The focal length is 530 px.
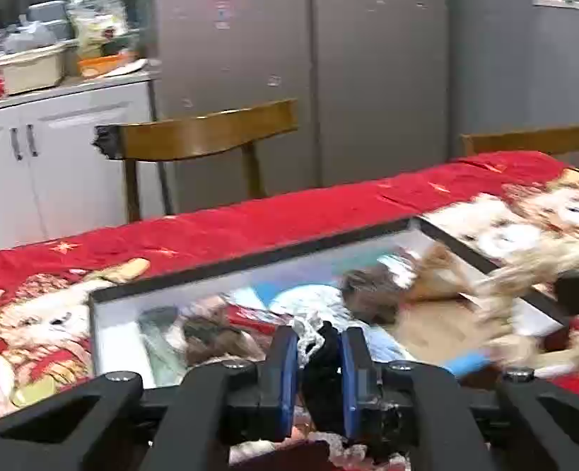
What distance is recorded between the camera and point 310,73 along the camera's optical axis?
1498 millimetres

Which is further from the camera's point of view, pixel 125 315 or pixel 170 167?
pixel 170 167

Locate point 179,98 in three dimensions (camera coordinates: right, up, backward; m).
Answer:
(-0.306, 0.375, -1.410)

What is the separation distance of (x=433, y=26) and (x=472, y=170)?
1.035 metres

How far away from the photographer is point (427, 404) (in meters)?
0.086

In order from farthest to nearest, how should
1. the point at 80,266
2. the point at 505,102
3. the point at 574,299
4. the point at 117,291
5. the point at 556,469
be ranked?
the point at 505,102, the point at 80,266, the point at 117,291, the point at 574,299, the point at 556,469

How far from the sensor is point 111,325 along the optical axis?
42.7 cm

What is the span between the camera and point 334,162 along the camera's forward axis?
163.5 centimetres

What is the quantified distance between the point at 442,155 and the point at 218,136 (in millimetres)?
919

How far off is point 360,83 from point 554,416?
1567mm

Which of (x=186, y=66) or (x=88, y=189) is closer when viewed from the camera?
(x=186, y=66)

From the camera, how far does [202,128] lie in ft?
3.741

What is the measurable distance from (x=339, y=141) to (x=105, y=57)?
90.0cm

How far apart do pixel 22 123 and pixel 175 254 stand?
1.343 meters

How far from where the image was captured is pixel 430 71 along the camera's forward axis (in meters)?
1.622

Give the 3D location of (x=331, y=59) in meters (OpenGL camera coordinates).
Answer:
(0.122, 0.520, -1.500)

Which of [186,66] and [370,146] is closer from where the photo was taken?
[186,66]

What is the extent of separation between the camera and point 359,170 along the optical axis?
1.678m

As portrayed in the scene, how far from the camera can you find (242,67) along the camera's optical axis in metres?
1.426

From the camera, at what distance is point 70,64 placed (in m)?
1.805

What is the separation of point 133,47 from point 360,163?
0.917m

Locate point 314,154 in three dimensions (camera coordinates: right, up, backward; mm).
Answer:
(75, 248, -1608)

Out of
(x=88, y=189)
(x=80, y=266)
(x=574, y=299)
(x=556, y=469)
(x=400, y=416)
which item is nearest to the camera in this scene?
(x=556, y=469)
